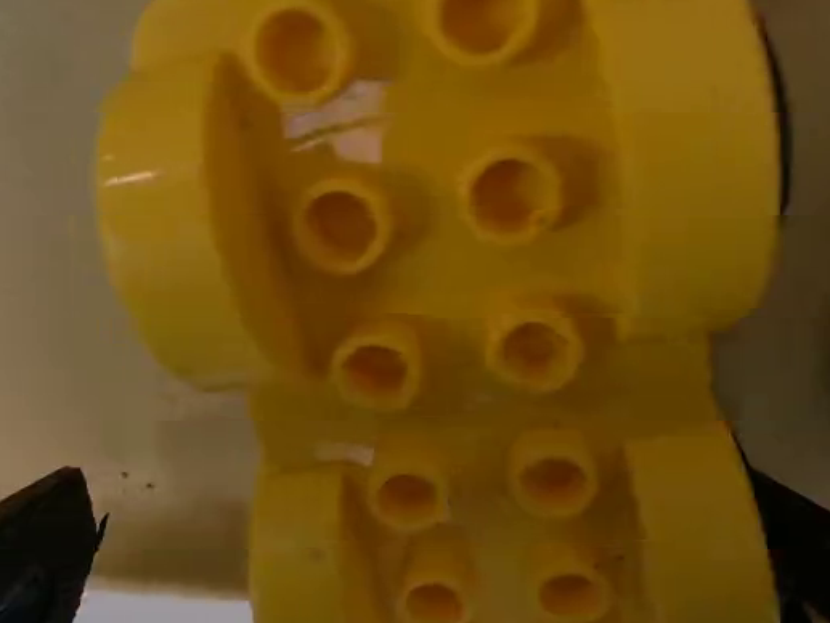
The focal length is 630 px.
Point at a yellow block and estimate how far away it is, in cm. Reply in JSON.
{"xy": [423, 285], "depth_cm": 6.1}
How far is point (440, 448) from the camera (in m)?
0.07
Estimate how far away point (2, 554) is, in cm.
7.3
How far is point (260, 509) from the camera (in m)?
0.07
